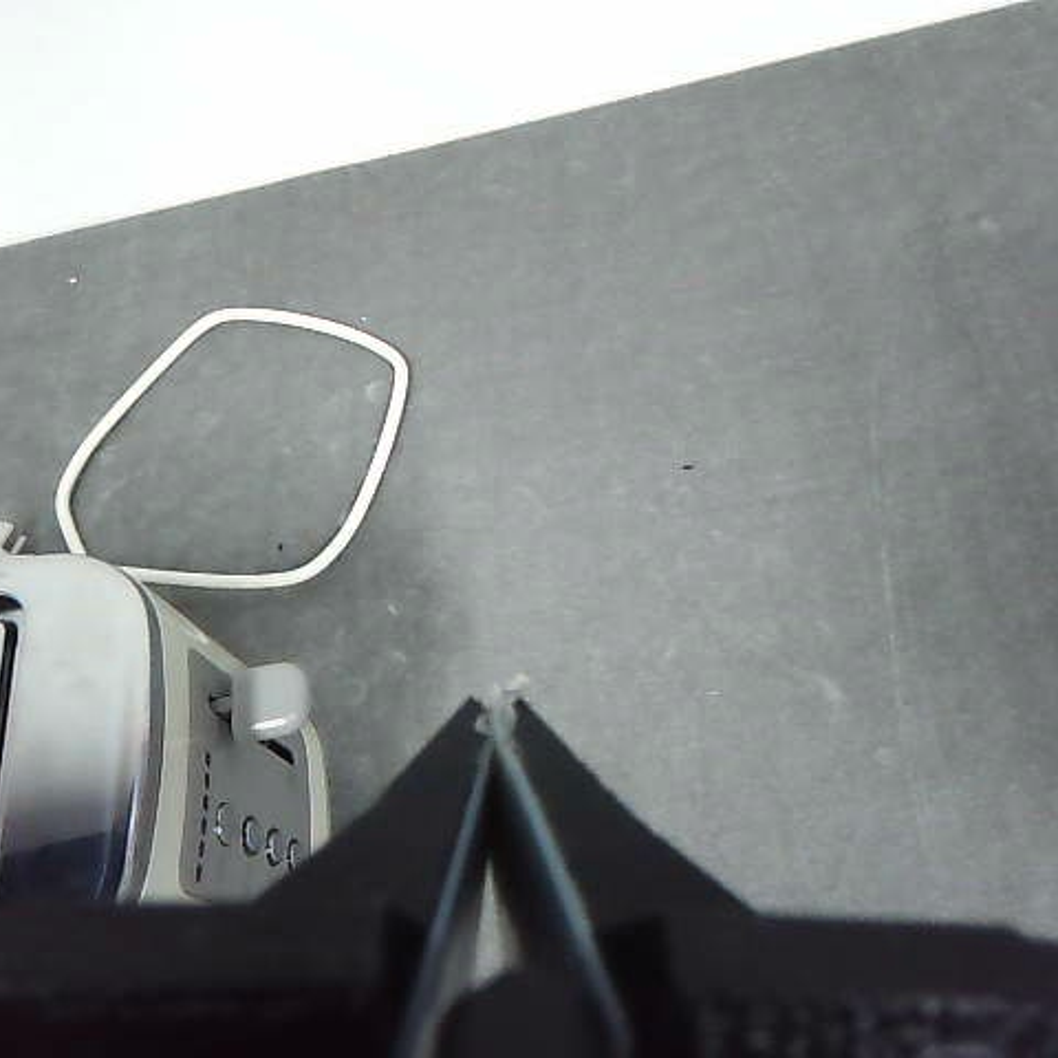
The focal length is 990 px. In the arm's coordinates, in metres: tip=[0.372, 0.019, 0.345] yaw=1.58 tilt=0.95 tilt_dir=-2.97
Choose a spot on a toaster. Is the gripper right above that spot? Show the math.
Toaster: pixel (20, 732)
Going straight down, the gripper lands at: (675, 1011)
Error right in the image ~ -0.186 m
Error up in the image ~ 0.061 m
Image right, in the arm's axes = (cos(yaw), sin(yaw)) = (cos(1.58), sin(1.58)) = (-0.009, 1.000)
Image up, in the arm's axes = (-sin(yaw), cos(yaw)) = (-1.000, -0.009)
Move = error right * image right + error up * image up = -0.186 * (-0.009, 1.000) + 0.061 * (-1.000, -0.009) = (-0.059, -0.187) m
Target = tip + move = (0.372, 0.019) + (-0.059, -0.187) = (0.313, -0.168) m
Distance to move = sqrt((-0.059)**2 + (-0.187)**2) = 0.196 m
Lined up (within 0.02 m)? 0.196 >= 0.02, so no
